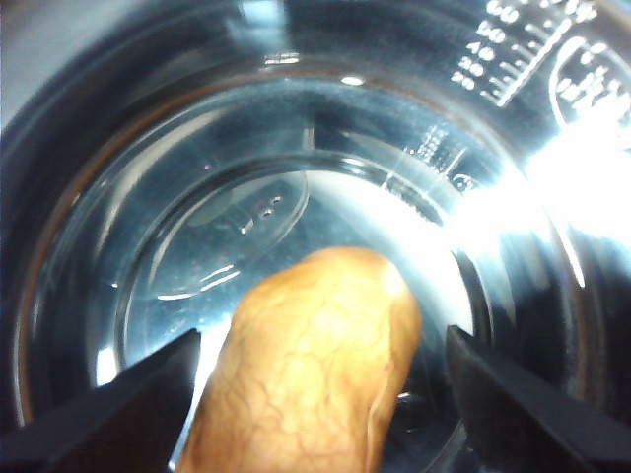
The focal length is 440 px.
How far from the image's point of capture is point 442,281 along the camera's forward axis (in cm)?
16.6

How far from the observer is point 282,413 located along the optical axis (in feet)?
0.32

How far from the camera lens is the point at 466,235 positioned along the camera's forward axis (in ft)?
0.53

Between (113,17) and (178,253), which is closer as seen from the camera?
(113,17)

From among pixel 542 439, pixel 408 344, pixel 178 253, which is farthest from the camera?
pixel 178 253

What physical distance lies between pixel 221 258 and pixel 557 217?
0.387 feet

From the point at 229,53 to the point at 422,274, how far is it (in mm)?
101

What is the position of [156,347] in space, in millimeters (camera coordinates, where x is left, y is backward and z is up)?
(64, -169, -42)

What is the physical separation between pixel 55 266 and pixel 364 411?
0.12 metres

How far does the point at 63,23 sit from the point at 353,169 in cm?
10.1

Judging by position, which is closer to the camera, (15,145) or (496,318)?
(15,145)

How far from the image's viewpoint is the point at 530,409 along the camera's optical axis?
8.3cm

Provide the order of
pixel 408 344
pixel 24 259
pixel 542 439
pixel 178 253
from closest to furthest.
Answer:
pixel 542 439 → pixel 408 344 → pixel 24 259 → pixel 178 253

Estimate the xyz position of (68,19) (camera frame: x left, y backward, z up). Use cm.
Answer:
(6.4, -11.2, 5.4)

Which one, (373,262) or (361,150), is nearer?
(373,262)

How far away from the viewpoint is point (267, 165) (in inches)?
6.86

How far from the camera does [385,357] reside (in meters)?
0.10

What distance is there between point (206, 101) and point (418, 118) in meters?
0.07

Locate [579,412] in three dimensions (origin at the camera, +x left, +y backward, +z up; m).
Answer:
(-0.046, -0.080, -0.032)

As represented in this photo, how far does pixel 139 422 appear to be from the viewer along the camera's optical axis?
8.9 centimetres

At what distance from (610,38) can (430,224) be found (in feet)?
0.28

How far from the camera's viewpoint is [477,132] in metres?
0.14

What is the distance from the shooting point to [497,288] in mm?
157
